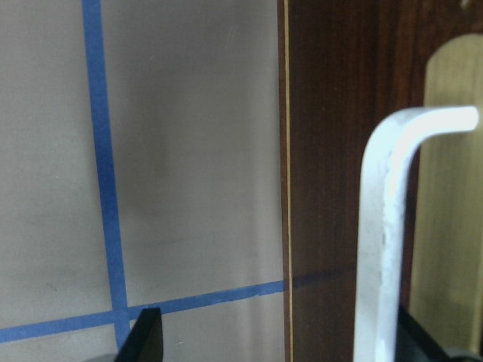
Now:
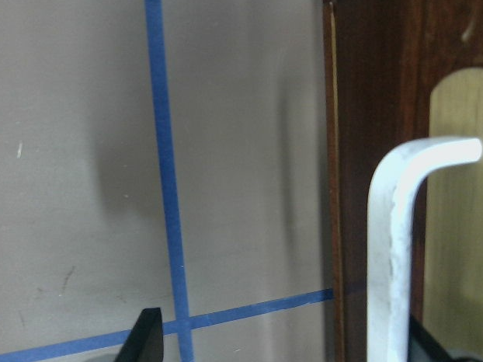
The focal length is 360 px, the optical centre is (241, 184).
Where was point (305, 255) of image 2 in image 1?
[254, 245]
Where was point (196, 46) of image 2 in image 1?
[136, 19]
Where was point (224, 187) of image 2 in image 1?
[167, 172]
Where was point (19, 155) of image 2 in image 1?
out of view
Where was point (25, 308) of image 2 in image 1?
out of view
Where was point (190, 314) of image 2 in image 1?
[128, 304]
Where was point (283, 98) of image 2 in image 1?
[233, 79]
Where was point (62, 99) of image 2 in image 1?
out of view
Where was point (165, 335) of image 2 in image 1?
[102, 326]
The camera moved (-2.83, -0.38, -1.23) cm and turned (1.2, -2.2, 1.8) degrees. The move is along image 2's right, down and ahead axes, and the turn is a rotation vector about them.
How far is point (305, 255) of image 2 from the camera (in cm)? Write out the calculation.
Same point in image 1: (254, 245)
Lens distortion: small
Corrected for the turn = (254, 245) rotated by (-1.2, 2.2, -1.8) degrees = (270, 252)
Shift in x = 270 - 305 = -35 px
Pixels from centre = 270 - 241 = 29 px
Depth = (focal length * move right - pixels from centre * move ahead) / shift = (360 * (-2.83) - 29 * (-1.23)) / (-35) = (-1018.8 - (-35.67)) / (-35) = -983.13 / (-35) = 28.1 cm
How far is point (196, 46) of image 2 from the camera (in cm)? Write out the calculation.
Same point in image 1: (136, 19)
Lens distortion: small
Corrected for the turn = (136, 19) rotated by (-1.2, 2.2, -1.8) degrees = (147, 33)
Shift in x = 147 - 196 = -49 px
Pixels from centre = 147 - 241 = -94 px
Depth = (focal length * move right - pixels from centre * move ahead) / shift = (360 * (-2.83) - (-94) * (-1.23)) / (-49) = (-1018.8 - 115.62) / (-49) = -1134.42 / (-49) = 23.2 cm
